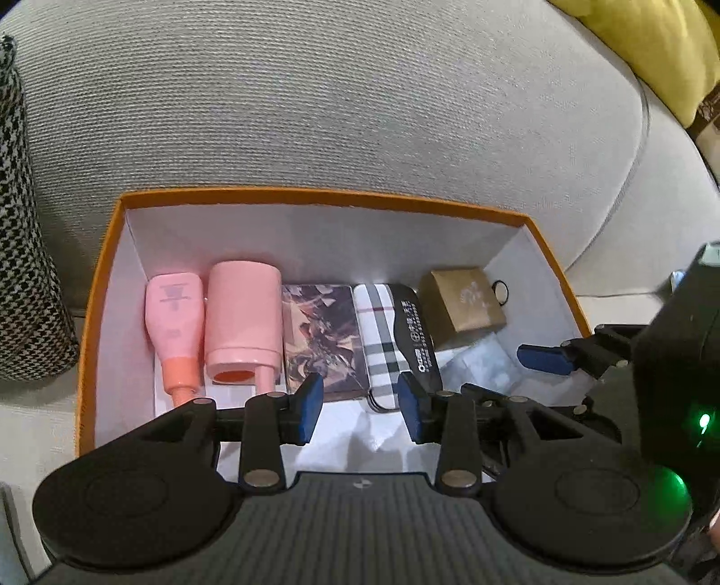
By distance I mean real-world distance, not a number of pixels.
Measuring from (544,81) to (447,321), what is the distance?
208 millimetres

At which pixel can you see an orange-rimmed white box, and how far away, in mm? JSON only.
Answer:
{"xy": [315, 196], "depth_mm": 192}

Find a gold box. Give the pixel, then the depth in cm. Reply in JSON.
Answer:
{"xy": [464, 306], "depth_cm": 26.6}

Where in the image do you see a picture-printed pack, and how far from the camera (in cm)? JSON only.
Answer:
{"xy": [322, 333], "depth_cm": 24.2}

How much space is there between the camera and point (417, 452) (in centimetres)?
23.3

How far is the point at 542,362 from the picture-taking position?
7.98 inches

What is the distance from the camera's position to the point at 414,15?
0.147 metres

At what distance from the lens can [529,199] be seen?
260 millimetres

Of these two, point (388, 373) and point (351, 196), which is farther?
point (388, 373)

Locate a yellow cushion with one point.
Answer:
(653, 50)

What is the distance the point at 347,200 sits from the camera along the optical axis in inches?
7.86

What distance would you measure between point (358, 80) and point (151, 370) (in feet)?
0.747

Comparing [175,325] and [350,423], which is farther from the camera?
[350,423]

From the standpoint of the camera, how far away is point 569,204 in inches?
10.93

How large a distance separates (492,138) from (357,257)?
13.4 centimetres

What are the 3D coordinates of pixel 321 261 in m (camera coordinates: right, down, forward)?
(-0.028, -0.026, 0.243)

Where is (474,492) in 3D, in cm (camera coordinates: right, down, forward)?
(2.2, 3.8, 5.6)

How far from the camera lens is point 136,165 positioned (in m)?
0.161

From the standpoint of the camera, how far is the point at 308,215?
202 millimetres

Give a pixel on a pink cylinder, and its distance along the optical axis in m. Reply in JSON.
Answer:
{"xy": [243, 315], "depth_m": 0.204}

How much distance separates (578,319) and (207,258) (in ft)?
0.854

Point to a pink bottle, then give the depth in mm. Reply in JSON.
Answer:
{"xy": [173, 315], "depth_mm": 201}
